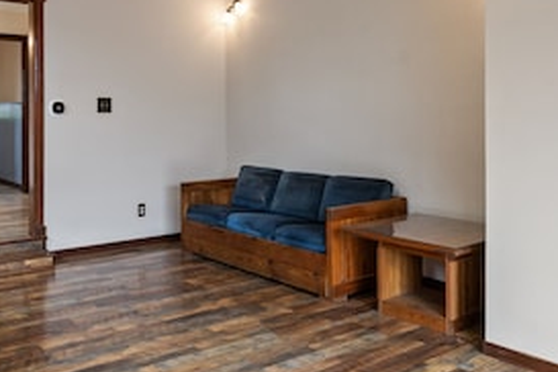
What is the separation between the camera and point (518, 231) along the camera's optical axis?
330cm

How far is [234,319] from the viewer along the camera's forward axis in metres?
3.94

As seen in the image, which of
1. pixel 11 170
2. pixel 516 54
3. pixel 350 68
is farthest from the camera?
pixel 11 170

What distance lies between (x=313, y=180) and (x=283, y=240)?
0.73m

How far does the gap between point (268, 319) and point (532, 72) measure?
208cm

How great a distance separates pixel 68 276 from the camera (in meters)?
4.94

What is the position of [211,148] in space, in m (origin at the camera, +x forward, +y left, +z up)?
(6.49, 0.70, 0.39)

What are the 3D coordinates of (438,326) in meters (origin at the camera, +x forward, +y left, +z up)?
(3.76, -0.93, -0.82)

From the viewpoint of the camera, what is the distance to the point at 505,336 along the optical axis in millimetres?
3379

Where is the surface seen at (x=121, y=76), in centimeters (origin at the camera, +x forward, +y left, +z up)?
(579, 146, 101)

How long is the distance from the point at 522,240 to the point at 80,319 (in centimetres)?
261

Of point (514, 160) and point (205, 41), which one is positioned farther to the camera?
point (205, 41)

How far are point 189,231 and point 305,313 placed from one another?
1973 mm

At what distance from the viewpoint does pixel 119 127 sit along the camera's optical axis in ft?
19.1

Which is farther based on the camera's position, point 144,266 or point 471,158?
point 144,266

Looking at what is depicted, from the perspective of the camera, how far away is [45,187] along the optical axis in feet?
17.7

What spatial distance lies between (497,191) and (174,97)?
3648 mm

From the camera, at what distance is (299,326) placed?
3.87 m

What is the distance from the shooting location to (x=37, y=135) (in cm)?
530

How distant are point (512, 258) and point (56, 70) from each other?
3977mm

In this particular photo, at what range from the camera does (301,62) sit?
5625 millimetres

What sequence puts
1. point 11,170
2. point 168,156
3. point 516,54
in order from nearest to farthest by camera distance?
point 516,54, point 168,156, point 11,170

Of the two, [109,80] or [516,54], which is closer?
[516,54]
